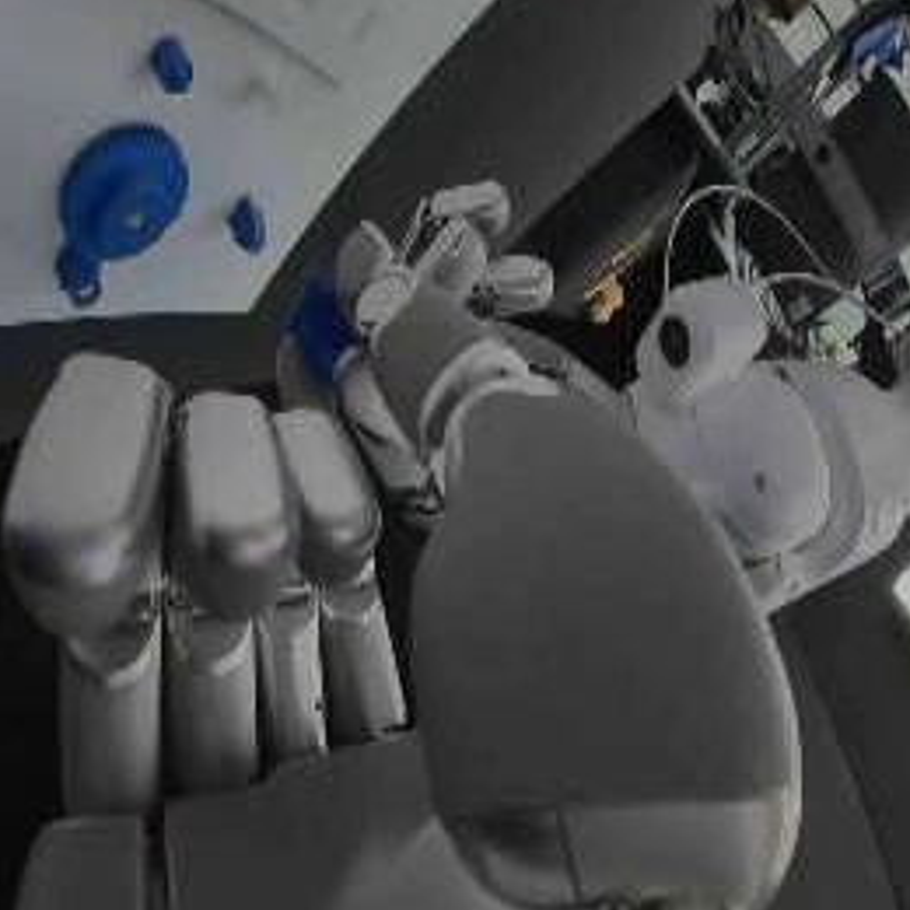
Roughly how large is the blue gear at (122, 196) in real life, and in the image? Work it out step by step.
Actual span ≈ 4.9 cm
Edges: (122, 127), (122, 260)
Apparent span = 260 - 127 = 133 px
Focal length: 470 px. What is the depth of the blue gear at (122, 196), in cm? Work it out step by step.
Depth = focal length * actual span / apparent span = 470 * 4.9 / 133 = 17.3 cm
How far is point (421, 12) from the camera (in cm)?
20.3
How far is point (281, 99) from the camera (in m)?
0.203
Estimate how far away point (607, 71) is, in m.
0.370
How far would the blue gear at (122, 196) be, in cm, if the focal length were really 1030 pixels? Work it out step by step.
Depth = focal length * actual span / apparent span = 1030 * 4.9 / 133 = 37.9 cm
